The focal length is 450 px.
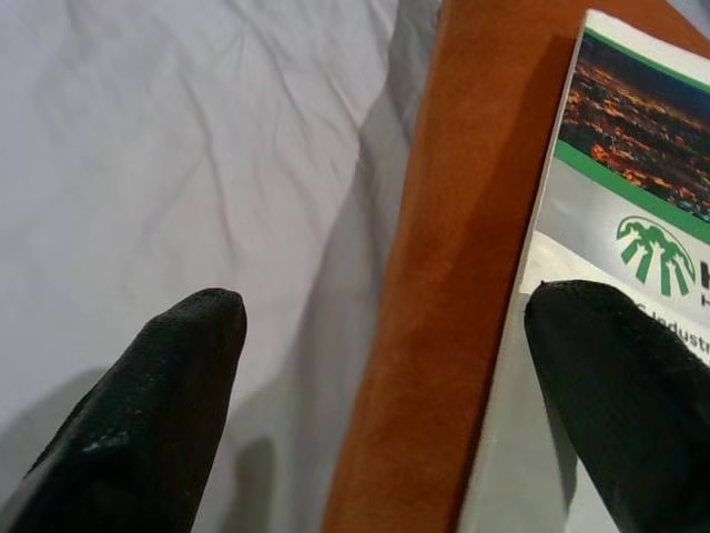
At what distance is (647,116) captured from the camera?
16.9 centimetres

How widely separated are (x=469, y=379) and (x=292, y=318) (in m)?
0.100

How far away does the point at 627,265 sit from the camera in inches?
5.07

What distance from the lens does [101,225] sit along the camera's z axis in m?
0.182

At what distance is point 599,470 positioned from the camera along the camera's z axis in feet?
0.240

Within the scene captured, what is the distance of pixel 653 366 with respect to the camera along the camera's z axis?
0.208ft

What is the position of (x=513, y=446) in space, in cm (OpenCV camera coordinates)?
(3.2, 3.7, 9.2)

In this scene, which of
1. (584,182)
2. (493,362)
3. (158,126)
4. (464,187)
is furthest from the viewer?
(158,126)

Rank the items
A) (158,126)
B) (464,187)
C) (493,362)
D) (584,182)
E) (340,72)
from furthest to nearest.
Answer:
(340,72) > (158,126) > (464,187) > (584,182) > (493,362)

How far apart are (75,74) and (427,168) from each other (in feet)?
0.542

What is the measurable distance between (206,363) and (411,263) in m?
0.101

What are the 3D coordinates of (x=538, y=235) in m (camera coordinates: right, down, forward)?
(0.051, -0.008, 0.125)

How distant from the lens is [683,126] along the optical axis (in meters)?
0.172

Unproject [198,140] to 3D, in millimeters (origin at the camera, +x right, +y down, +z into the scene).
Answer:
(-76, -60, 217)

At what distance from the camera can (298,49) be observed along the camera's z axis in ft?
0.890

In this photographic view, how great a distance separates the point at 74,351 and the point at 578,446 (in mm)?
163

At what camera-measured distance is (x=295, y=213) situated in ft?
0.730

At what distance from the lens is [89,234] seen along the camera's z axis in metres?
0.179

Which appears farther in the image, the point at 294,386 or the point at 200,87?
the point at 200,87

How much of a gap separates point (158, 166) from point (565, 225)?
0.170 m

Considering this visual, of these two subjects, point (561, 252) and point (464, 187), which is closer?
point (561, 252)

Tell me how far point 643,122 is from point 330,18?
0.210 meters

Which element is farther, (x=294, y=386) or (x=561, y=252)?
(x=294, y=386)
